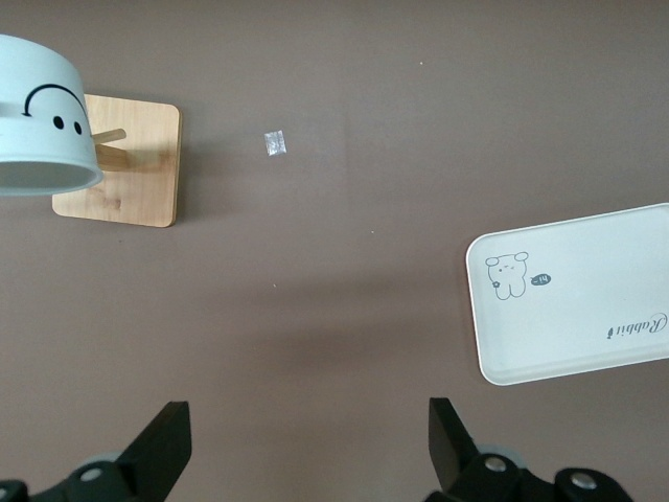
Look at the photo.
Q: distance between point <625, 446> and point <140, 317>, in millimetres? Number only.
729

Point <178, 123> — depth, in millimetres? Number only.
525

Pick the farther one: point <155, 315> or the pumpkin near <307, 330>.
Not in this picture

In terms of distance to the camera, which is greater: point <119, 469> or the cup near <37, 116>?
cup near <37, 116>

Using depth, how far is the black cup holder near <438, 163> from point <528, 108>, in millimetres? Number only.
No black cup holder in view

